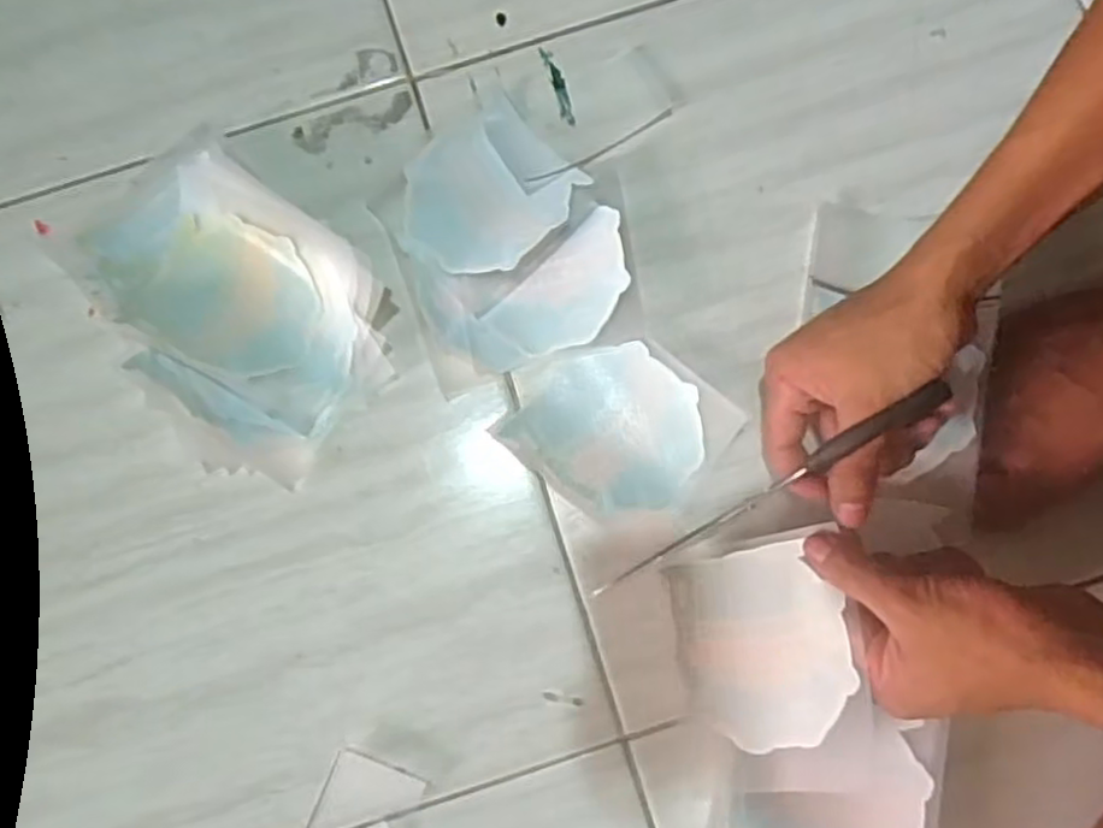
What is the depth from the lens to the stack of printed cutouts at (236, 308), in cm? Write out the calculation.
Edge pixels: (92, 208), (297, 487)
Actual span parallel to the image plane: about 19.2 cm
Span in the image = sqrt((297 - 92)^2 + (487 - 208)^2) = 346 px
Focal length: about 830 px
Distance = focal length * actual span / span in the image = 830 * 19.2 / 346 = 46.1 cm
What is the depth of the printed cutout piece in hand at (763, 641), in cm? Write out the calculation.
Edge pixels: (741, 548), (796, 748)
Actual span parallel to the image plane: about 10.3 cm
Span in the image = sqrt((796 - 741)^2 + (748 - 548)^2) = 207 px
Distance = focal length * actual span / span in the image = 830 * 10.3 / 207 = 41.3 cm
